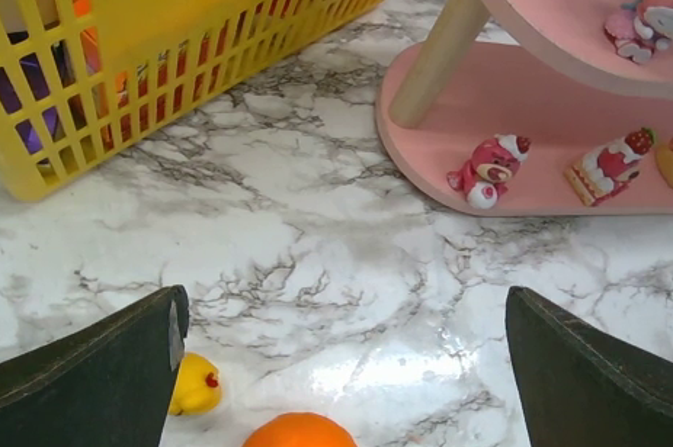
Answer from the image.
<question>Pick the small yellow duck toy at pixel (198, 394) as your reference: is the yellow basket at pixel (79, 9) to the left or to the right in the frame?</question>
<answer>Left.</answer>
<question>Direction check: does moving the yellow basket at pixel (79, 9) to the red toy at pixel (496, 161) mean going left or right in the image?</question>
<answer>Right.</answer>
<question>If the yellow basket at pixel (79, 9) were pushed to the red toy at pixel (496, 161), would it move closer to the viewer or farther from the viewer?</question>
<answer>Farther.</answer>
